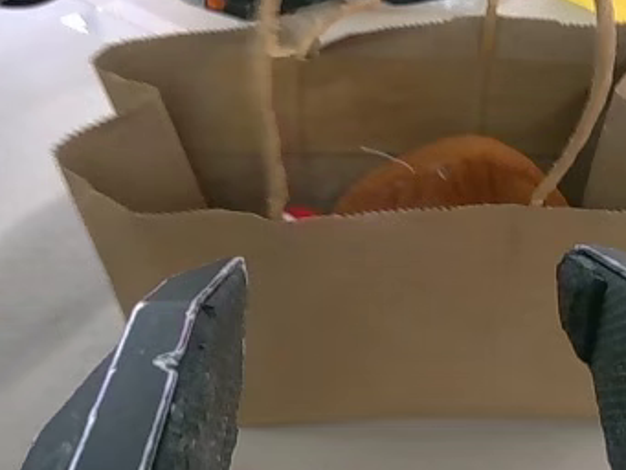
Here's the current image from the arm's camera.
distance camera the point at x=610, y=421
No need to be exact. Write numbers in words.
Ninety millimetres.
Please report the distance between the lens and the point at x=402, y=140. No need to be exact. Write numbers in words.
Three hundred twenty-eight millimetres.
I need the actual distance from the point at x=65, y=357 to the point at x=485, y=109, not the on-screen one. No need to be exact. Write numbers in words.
Two hundred twenty-three millimetres.
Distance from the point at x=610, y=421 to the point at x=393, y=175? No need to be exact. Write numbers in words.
Two hundred thirty-two millimetres.
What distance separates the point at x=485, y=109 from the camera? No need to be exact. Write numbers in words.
Three hundred seventeen millimetres.
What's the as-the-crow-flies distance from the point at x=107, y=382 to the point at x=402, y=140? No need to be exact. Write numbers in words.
Two hundred seventy-one millimetres.
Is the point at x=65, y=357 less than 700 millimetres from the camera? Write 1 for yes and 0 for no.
1
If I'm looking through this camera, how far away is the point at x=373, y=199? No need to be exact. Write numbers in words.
Three hundred sixteen millimetres.
